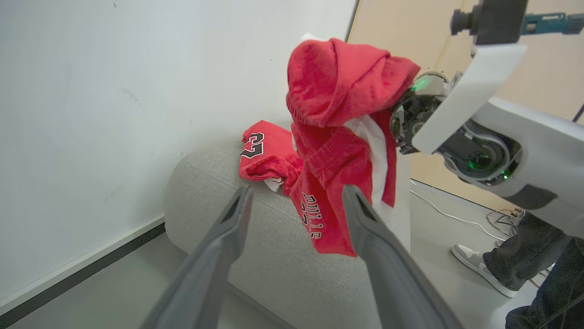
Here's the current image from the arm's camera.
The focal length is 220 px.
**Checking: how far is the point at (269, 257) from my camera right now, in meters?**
Maybe 0.423 m.

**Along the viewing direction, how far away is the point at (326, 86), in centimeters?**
Close to 16.8 cm.

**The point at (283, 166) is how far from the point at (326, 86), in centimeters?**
That's roughly 25.8 cm.

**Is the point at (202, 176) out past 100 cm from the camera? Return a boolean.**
false

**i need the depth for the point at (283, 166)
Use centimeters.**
I'd estimate 41.7 cm.

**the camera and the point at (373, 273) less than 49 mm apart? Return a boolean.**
false

